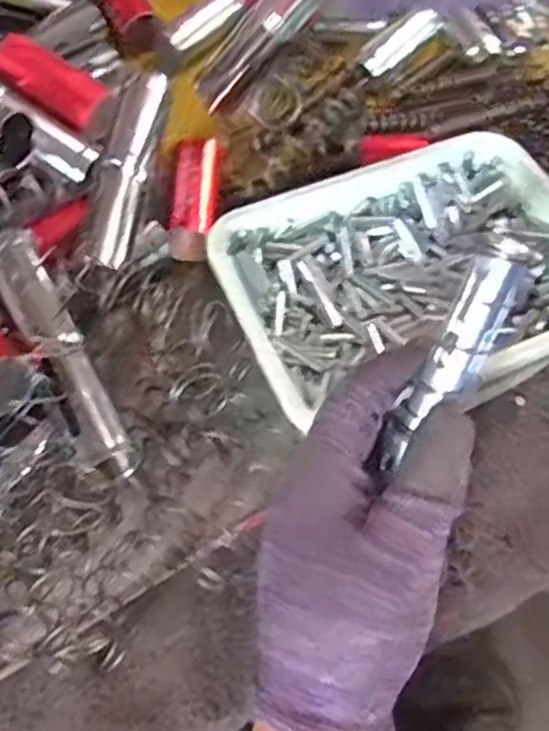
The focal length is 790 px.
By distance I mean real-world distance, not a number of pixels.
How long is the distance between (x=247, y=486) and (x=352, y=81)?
26.1cm

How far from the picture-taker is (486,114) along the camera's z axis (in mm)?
436

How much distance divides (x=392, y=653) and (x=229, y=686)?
8.2 cm

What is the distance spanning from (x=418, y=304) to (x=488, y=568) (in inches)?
5.03

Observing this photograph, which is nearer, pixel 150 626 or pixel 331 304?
pixel 150 626

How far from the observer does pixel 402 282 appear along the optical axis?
0.40 metres

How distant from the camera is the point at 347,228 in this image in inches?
15.96

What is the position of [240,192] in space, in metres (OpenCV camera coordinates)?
(-0.018, -0.094, 0.420)

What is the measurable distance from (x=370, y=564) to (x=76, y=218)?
0.723 ft

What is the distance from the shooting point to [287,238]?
1.314 ft

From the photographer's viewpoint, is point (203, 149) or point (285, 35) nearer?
point (285, 35)

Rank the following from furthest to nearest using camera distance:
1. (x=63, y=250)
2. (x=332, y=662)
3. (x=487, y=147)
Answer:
(x=487, y=147) → (x=63, y=250) → (x=332, y=662)

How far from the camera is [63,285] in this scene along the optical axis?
357mm

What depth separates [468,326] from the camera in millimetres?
274

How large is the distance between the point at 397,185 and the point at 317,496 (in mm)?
202

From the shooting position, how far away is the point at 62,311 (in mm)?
349

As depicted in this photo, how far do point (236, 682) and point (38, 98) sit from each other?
0.30 m

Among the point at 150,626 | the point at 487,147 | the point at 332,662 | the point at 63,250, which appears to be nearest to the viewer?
the point at 332,662

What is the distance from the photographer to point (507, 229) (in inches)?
15.73

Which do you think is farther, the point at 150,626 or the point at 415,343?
the point at 150,626

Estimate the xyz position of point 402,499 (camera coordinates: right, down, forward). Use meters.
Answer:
(0.043, 0.044, 0.269)

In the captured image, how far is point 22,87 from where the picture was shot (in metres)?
0.40

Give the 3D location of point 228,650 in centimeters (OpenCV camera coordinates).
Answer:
(-1.8, 11.4, 32.9)
